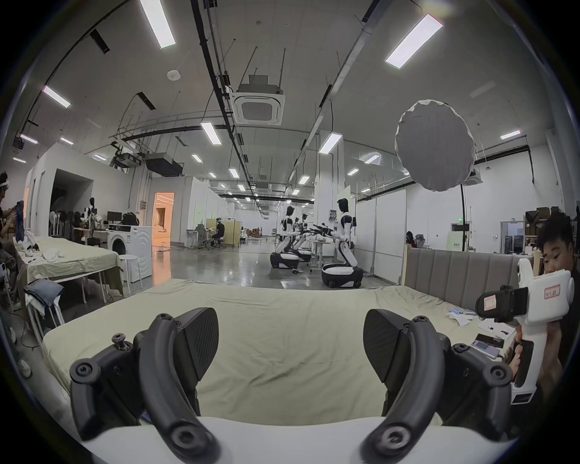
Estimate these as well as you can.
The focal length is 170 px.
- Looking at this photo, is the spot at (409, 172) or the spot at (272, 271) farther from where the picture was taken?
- The spot at (272, 271).
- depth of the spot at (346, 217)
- 2.76 m.
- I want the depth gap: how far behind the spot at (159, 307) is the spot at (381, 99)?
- 3.20 m.
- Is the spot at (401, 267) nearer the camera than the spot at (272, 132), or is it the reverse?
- The spot at (401, 267).
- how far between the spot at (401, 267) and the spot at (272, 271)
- 2.79 m.
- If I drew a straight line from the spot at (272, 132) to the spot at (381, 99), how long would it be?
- 4.62 m.
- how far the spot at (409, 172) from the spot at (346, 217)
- 1.45 m.
